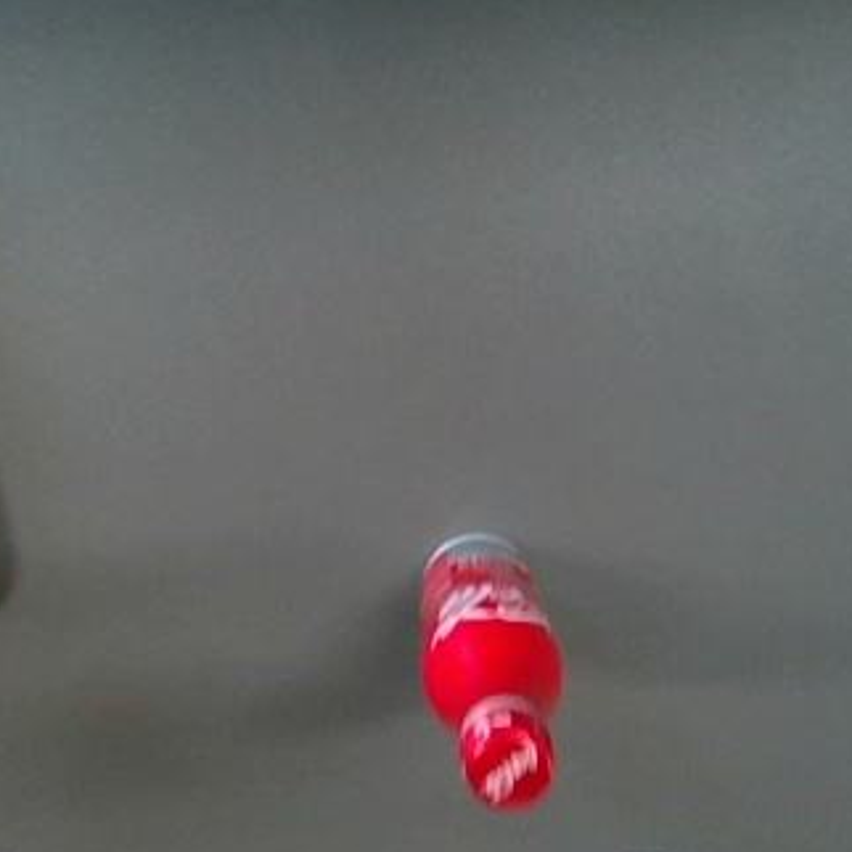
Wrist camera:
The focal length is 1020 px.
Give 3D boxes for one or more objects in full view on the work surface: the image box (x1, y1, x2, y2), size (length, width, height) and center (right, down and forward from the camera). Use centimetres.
- red soda bottle: [421, 534, 564, 810], [4.3, 4.2, 17.9], [2.1, 7.3, 37.5] cm

